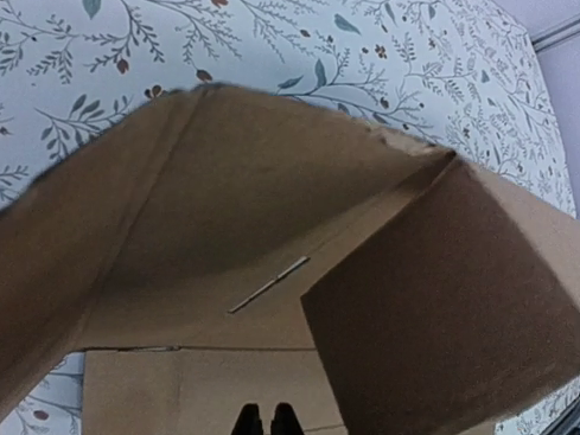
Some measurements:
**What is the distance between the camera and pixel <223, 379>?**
Approx. 23.0 cm.

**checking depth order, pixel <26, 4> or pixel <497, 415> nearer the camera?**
Pixel <497, 415>.

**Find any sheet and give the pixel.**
<187, 385>

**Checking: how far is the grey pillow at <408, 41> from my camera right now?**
I'd need a view that shows the grey pillow, and this one doesn't.

